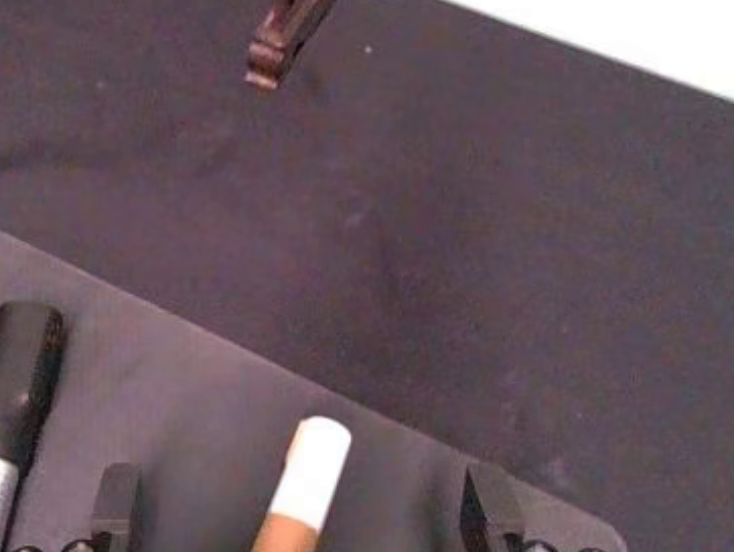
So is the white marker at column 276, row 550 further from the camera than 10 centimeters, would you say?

Yes

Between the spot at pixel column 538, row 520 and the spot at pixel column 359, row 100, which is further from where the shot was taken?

Farther: the spot at pixel column 359, row 100

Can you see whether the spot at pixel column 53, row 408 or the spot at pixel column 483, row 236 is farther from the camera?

The spot at pixel column 483, row 236, I'd say.

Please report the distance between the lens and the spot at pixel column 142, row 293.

The spot at pixel column 142, row 293 sits about 25.0 centimeters away.

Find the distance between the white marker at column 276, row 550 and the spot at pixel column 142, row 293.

roughly 9.5 centimeters

